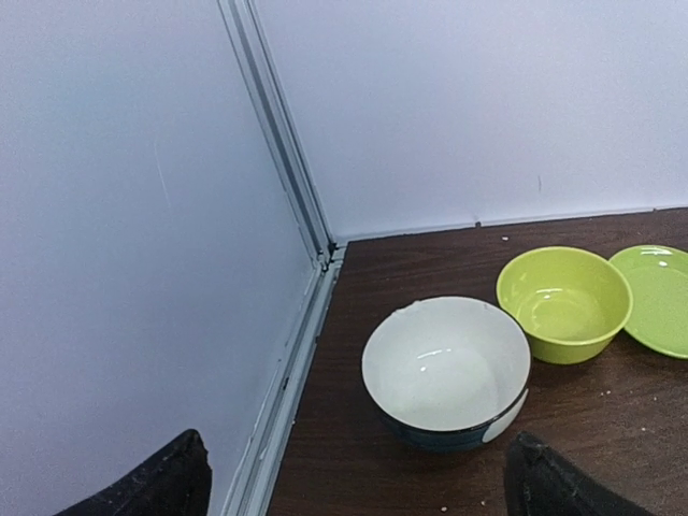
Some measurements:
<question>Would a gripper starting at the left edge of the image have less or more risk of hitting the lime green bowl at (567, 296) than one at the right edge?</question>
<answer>less</answer>
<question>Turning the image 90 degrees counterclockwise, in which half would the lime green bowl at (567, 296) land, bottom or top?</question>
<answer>top</answer>
